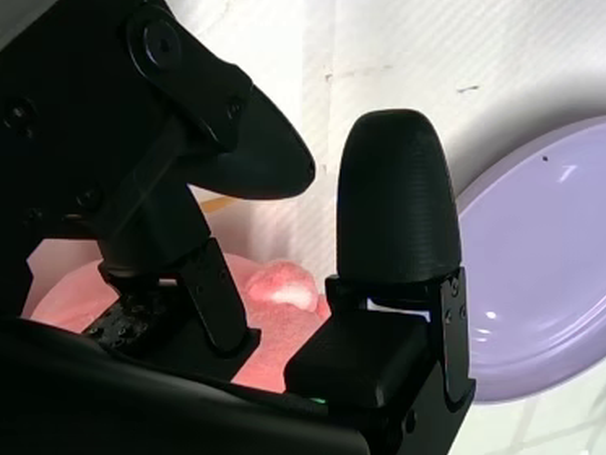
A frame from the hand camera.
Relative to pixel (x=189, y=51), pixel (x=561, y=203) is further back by twenty-three centimetres.
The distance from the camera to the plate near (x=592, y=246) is thirty-six centimetres.
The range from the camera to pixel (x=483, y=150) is thirty centimetres.
